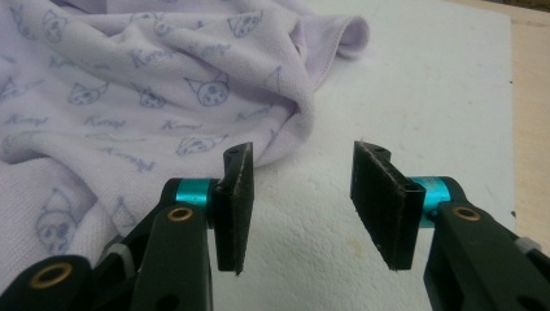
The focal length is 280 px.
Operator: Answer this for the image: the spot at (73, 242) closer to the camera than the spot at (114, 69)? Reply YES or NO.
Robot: YES
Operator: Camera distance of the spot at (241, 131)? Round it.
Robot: ~0.17m
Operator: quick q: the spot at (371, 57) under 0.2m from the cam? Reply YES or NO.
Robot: NO
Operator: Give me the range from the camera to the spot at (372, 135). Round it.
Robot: ~0.18m
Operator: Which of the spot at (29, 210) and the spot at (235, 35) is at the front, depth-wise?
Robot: the spot at (29, 210)
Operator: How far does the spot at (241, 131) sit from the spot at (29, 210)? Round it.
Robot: ~0.11m
